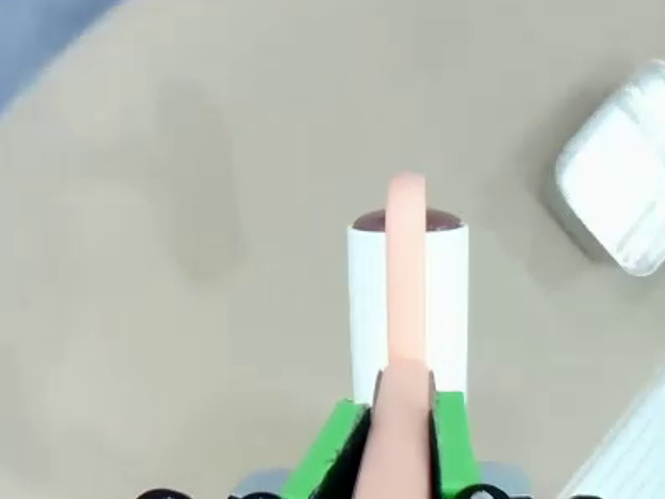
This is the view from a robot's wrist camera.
A string stretched from the roller at (407, 305) to the table at (188, 158) would measure 0.337m.
A string stretched from the pan at (640, 188) to the surface at (436, 19) would measure 0.243m.
Checking the surface at (436, 19) against the roller at (407, 305), the farther from the camera turns out to be the surface at (436, 19).
Taking depth into account, the surface at (337, 17) and the surface at (627, 195) are 0.301m apart.
Seen from the camera, the pan at (640, 188) lies at a depth of 0.511m.
